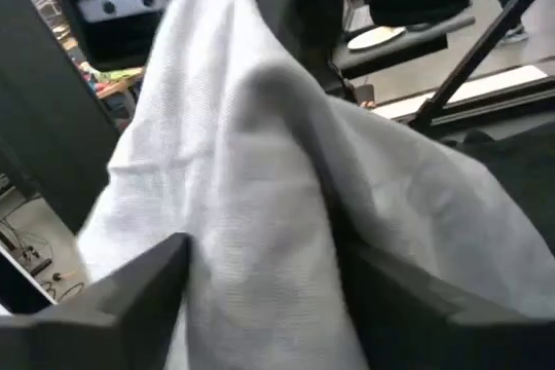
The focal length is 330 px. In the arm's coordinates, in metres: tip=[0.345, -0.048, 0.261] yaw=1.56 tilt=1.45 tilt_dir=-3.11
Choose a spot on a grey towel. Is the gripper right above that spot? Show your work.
Grey towel: at (247, 206)
Going straight down, the gripper lands at: (259, 246)
Offset right in the image ≈ 0.003 m
Offset up in the image ≈ -0.011 m (as if seen from straight overhead; perspective puts the point's pixel above the landing spot)
Image right, in the arm's axes = (cos(yaw), sin(yaw)) = (cos(1.56), sin(1.56)) = (0.011, 1.000)
Image up, in the arm's axes = (-sin(yaw), cos(yaw)) = (-1.000, 0.011)
Move = offset right × image right + offset up × image up = 0.003 × (0.011, 1.000) + (-0.011) × (-1.000, 0.011) = (0.011, 0.003) m
Target = tip + move = (0.345, -0.048) + (0.011, 0.003) = (0.356, -0.045) m
Distance to move = √(0.011² + 0.003²) = 0.011 m
Lined up (within 0.02 m)? 0.011 < 0.02, so yes
